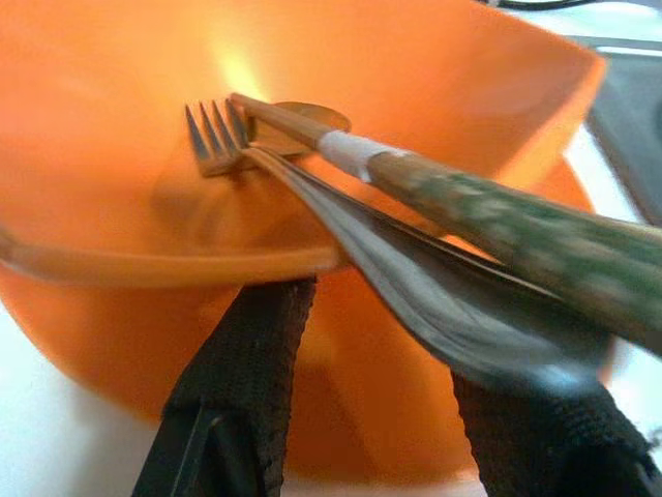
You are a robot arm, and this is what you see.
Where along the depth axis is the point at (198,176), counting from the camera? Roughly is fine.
17cm.

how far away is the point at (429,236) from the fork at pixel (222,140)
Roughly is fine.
13cm.

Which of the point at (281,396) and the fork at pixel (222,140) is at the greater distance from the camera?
The fork at pixel (222,140).

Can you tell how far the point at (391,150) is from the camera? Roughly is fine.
8cm.

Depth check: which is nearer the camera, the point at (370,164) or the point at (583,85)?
The point at (370,164).

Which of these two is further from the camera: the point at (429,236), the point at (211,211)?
The point at (211,211).

